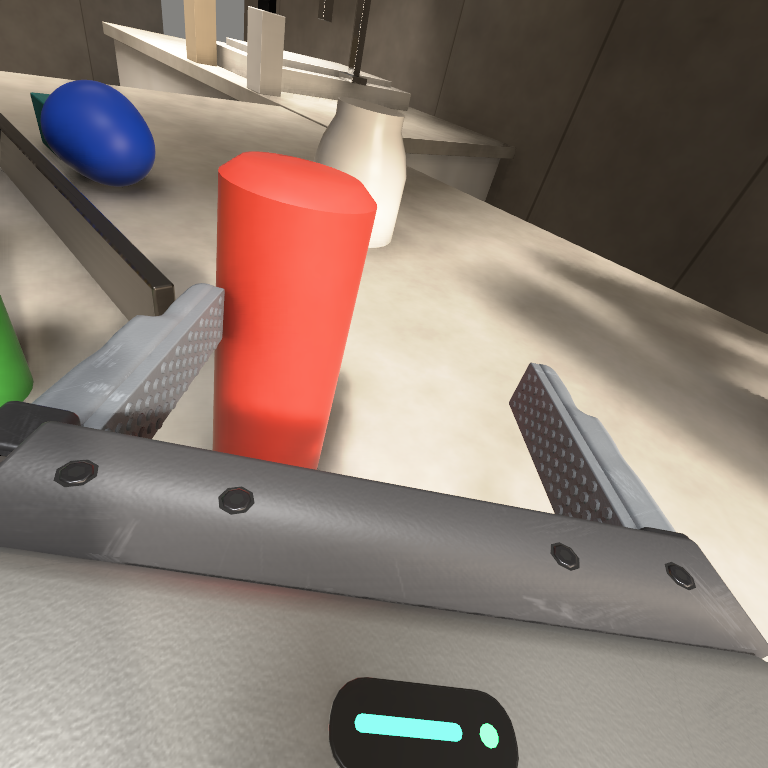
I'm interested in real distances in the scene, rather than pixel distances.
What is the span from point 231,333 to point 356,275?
49 millimetres

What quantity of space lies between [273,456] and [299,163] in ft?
0.37

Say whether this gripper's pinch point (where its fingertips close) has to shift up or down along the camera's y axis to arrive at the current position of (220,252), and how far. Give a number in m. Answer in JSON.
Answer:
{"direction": "up", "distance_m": 0.031}

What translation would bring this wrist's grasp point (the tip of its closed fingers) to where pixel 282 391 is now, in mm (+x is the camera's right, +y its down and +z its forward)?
(-36, 15, 4)

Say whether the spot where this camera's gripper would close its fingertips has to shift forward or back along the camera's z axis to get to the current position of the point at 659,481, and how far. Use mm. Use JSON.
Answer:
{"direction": "forward", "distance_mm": 116}

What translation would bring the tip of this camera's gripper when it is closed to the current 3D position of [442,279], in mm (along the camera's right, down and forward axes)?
(64, -98, 286)

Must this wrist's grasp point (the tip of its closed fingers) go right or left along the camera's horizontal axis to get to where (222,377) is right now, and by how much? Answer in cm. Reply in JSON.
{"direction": "left", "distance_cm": 6.1}

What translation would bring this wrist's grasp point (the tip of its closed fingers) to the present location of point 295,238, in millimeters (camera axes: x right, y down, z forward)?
(-24, -31, -29)

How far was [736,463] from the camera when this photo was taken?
0.996 ft

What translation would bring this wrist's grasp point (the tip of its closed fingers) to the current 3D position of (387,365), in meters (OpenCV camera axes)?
(0.004, -0.001, 0.146)

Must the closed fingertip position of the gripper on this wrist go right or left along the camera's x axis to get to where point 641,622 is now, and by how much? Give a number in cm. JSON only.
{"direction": "right", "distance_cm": 3.8}

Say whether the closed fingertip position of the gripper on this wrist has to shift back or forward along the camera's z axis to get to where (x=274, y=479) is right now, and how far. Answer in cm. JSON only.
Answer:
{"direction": "back", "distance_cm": 9.0}

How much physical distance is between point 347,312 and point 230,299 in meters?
0.04

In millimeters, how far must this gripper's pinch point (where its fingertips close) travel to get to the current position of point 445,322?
226

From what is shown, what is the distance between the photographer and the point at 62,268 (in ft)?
0.98

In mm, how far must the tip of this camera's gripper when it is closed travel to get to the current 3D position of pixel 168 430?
129

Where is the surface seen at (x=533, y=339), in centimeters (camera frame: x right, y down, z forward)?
(13.7, -4.1, 38.1)

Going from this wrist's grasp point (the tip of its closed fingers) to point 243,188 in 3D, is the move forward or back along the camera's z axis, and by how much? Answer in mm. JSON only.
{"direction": "back", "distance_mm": 34}

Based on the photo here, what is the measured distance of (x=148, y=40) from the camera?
1529 millimetres

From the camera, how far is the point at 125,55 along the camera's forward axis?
1662mm
